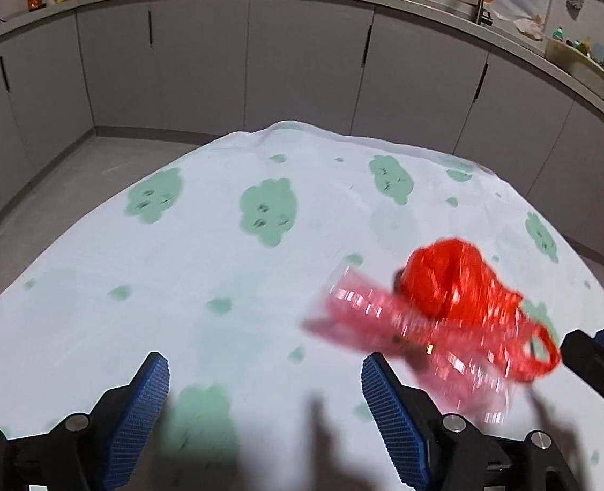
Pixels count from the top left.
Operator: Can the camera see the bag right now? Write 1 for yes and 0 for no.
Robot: 1
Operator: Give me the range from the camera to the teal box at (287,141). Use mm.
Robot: not in the image
